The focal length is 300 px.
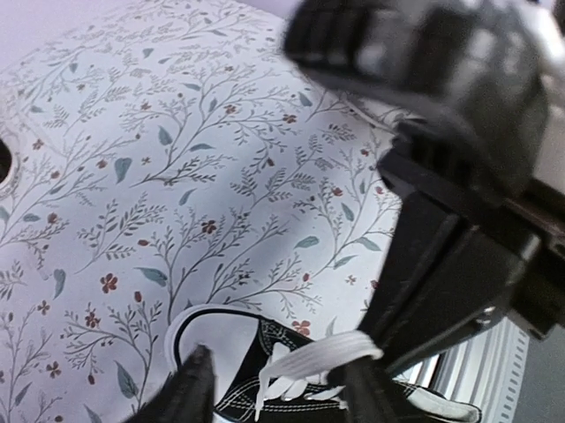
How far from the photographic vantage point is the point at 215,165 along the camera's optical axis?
30.8 centimetres

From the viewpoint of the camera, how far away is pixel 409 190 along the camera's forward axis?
0.11m

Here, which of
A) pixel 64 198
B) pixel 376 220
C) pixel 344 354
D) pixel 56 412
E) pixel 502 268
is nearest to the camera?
pixel 502 268

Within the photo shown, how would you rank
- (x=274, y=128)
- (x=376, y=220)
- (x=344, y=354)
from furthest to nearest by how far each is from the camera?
(x=274, y=128) → (x=376, y=220) → (x=344, y=354)

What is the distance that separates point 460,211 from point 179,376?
0.10 metres

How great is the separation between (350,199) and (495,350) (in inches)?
10.10

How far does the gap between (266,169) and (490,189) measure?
0.26m

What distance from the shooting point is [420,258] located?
0.09 m

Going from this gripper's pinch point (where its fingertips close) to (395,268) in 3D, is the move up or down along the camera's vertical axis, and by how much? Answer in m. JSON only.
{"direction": "up", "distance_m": 0.031}

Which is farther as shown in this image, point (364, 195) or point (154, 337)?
point (364, 195)

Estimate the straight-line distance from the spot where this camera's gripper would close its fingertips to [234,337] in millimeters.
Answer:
108

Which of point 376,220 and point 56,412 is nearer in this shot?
point 56,412

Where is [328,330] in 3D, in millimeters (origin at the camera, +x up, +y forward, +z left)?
(-108, 246, -43)

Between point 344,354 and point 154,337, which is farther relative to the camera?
point 154,337

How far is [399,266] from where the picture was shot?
0.09m

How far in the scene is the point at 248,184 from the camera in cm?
30.4

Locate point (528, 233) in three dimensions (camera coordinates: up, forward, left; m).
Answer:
(-0.008, 0.070, -0.076)

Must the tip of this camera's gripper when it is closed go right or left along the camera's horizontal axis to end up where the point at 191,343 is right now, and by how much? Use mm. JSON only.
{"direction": "left", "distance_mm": 60}

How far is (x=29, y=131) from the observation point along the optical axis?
274 millimetres

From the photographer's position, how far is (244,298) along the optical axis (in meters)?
0.25

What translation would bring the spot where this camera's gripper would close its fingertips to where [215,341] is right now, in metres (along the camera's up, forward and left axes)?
(-0.039, 0.093, 0.044)

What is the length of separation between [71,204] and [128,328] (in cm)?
13.6

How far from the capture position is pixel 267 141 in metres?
0.34

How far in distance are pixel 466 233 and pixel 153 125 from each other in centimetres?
32.8

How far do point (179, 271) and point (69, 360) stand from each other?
4.98 inches

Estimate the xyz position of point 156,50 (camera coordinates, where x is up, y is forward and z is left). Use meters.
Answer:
(0.241, 0.393, 0.189)

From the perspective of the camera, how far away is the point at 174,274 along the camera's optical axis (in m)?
0.24
